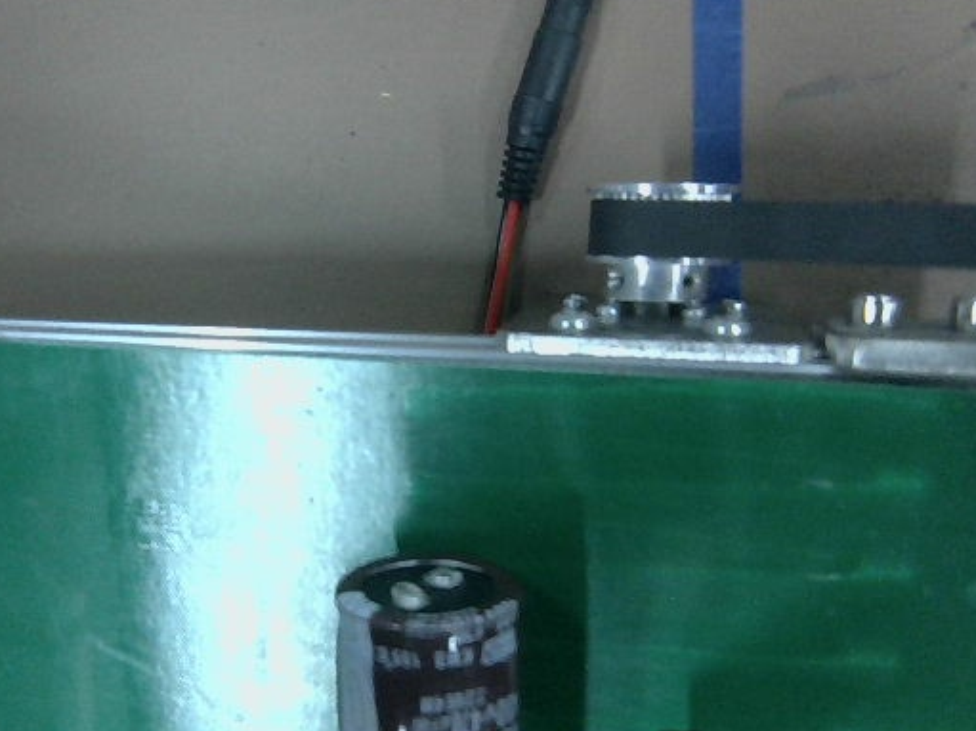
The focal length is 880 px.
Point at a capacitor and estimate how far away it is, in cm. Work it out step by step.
Position in the image: (426, 634)
Edge pixels: (340, 730), (516, 730)
Size in the image = 516 − 340 = 176 px
Actual size ≈ 2.8 cm
Distance from the camera = focal length × actual size / size in the image = 880 × 2.8 / 176 = 14.0 cm
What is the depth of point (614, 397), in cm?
14.3
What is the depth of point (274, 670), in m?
0.17
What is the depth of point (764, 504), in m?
0.14
